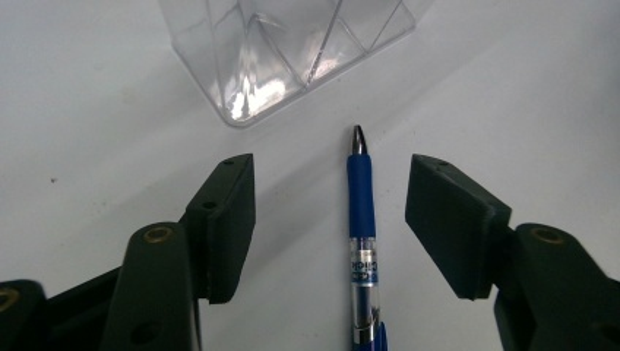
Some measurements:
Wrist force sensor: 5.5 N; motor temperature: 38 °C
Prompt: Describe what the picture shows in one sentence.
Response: Two dark gripper jaws are open on either side of a blue pen on a white surface, with a clear plastic container behind it.

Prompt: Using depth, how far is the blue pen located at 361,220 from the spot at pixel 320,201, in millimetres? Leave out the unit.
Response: 21

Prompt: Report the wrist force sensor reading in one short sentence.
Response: The wrist force sensor reads 5.5 N.

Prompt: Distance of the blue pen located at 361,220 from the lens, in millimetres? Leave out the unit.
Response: 142

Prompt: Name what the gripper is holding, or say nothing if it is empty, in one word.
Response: Nothing

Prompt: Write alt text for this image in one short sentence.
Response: A blue pen lies on a white surface between two open black gripper fingers.

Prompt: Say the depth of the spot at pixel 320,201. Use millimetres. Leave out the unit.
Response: 150

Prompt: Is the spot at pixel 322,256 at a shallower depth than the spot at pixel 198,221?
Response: No.

